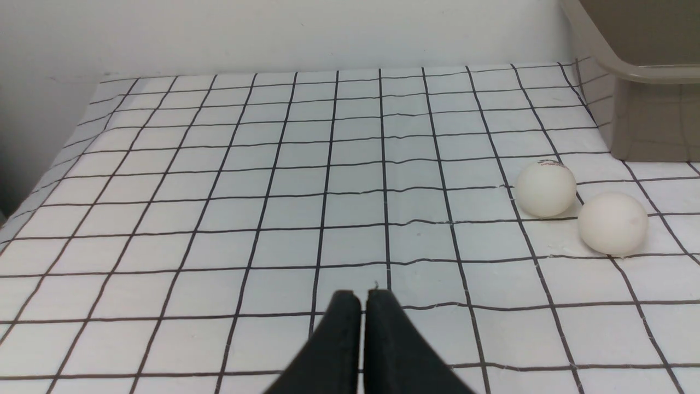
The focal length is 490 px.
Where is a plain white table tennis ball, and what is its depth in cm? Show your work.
Position in the image: (613, 220)
Edges: (606, 254), (619, 192)
Apparent size = sqrt((619 - 606)^2 + (254 - 192)^2) = 63 px
Actual size ≈ 4.0 cm
Depth = focal length * actual size / apparent size = 490 * 4.0 / 63 = 31.1 cm
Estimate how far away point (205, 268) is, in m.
0.34
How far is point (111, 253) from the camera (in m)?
0.35
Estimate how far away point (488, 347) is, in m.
0.27
